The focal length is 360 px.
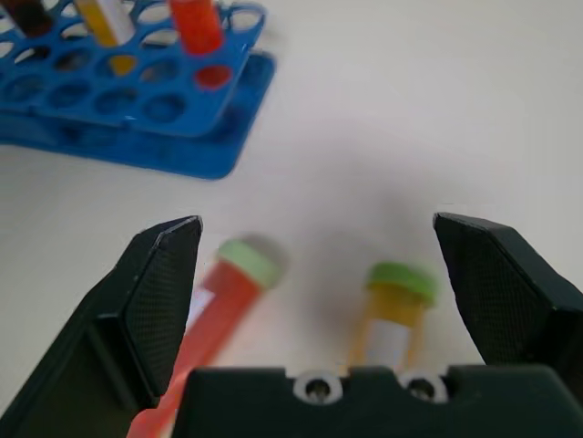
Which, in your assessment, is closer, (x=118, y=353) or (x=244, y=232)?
(x=118, y=353)

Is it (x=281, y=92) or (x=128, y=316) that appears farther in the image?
(x=281, y=92)

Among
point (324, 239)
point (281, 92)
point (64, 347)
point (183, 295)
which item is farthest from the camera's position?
point (281, 92)

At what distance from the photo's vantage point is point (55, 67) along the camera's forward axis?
0.245m

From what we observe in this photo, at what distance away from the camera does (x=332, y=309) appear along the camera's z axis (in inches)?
7.53

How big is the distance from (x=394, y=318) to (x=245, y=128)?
0.160 m

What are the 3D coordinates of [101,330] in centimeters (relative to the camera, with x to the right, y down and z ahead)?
(-3.1, 1.9, 6.0)

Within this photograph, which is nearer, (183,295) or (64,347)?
(64,347)

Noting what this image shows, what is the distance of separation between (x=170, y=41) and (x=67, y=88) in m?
0.078

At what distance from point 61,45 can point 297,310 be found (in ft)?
0.824

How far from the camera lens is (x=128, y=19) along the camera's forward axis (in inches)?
10.00

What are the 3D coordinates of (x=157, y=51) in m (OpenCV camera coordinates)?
(-0.089, -0.116, 0.247)

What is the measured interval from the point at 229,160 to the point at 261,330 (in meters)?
0.114

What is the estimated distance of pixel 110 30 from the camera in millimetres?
245

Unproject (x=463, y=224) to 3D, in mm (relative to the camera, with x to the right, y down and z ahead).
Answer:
(44, 1, 88)

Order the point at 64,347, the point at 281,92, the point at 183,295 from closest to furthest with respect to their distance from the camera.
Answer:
the point at 64,347, the point at 183,295, the point at 281,92

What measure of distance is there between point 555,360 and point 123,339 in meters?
0.075

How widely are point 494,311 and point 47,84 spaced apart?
0.919ft

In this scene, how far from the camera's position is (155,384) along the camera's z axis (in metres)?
0.069

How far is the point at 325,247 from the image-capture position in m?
0.209

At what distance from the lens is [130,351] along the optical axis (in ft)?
0.206

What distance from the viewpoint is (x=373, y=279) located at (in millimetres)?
171

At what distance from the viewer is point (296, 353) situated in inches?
7.19
